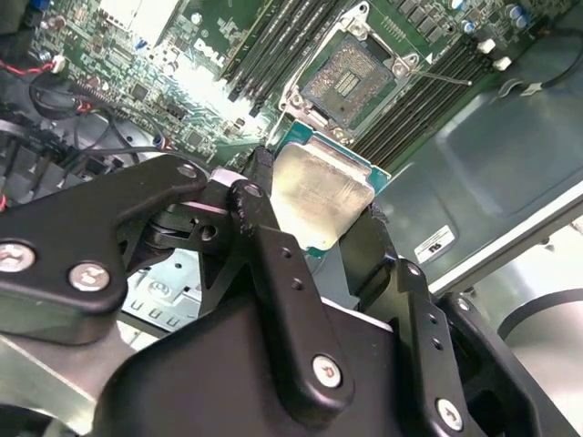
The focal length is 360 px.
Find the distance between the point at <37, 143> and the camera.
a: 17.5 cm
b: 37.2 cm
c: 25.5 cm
c
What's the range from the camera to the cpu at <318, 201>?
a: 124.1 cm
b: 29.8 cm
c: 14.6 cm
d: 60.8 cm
c
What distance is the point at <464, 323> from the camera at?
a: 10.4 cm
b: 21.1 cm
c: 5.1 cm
a
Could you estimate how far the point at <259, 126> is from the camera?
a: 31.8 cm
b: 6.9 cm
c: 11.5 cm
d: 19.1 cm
a
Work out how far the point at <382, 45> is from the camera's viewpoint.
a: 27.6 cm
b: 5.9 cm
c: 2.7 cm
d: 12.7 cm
a
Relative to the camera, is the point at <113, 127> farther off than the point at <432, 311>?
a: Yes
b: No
a
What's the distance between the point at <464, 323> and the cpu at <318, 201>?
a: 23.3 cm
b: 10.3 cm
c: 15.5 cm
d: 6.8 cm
d
